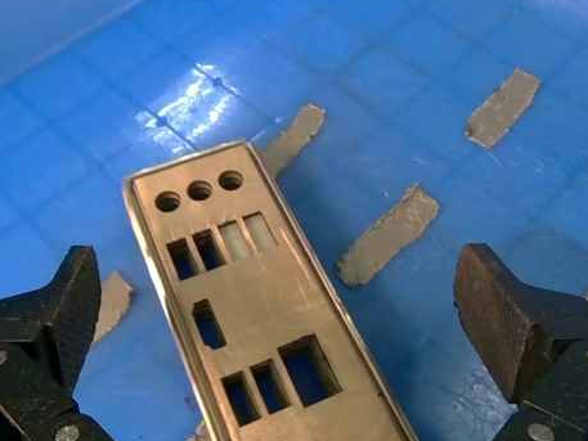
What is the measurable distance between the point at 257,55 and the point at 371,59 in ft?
0.18

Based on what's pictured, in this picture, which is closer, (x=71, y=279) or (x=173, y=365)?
(x=71, y=279)

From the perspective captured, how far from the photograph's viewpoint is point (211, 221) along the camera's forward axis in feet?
0.67

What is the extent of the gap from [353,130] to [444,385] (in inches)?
4.62

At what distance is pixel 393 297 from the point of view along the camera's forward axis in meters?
0.21

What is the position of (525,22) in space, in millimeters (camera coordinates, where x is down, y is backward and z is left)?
(-102, -301, -118)

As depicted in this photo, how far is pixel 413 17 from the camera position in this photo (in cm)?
30.2

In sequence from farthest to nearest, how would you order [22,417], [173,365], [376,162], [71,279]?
[376,162], [173,365], [71,279], [22,417]

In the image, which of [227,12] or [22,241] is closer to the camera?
[22,241]

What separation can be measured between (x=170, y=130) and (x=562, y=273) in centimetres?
17.3

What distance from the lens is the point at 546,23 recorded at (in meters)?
0.30

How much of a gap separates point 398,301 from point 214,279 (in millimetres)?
70

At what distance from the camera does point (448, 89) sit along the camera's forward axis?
0.896 feet

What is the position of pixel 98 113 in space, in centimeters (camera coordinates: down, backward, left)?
(-5.1, -26.0, 9.4)

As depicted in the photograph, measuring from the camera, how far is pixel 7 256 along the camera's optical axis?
0.708ft

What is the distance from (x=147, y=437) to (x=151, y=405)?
0.035ft

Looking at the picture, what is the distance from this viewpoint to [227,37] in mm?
292

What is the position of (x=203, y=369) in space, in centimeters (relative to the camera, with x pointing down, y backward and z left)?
(4.7, -17.4, 2.9)

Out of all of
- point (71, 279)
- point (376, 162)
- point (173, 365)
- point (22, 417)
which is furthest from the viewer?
point (376, 162)

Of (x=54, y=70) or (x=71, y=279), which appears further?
(x=54, y=70)

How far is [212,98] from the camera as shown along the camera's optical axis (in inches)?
10.52

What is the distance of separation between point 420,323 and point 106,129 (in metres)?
0.16

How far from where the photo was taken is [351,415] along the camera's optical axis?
170 millimetres
